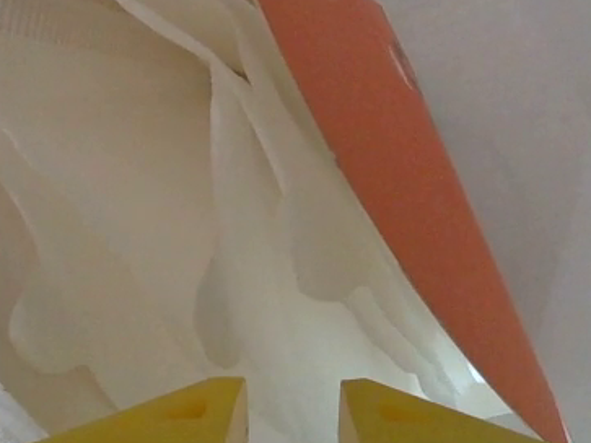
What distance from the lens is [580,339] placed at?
187mm

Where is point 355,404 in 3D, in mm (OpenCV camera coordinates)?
(8, 23, 83)

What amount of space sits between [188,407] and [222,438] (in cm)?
1.0

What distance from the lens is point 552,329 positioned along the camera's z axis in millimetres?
187

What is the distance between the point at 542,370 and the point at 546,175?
0.056 metres

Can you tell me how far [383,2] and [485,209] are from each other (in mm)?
68

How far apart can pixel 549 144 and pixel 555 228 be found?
0.024 meters

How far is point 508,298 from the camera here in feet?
0.610

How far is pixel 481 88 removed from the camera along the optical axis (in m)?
0.184

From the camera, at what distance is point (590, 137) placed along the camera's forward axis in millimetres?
182

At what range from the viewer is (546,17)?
18.1cm

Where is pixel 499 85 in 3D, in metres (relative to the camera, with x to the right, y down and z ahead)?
(0.059, -0.039, 0.184)

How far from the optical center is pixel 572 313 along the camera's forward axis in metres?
0.187

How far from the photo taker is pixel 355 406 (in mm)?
82

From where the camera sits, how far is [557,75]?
0.596 ft

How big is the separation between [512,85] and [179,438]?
0.485ft

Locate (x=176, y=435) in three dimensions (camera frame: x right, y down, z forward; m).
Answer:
(-0.014, 0.024, 0.074)
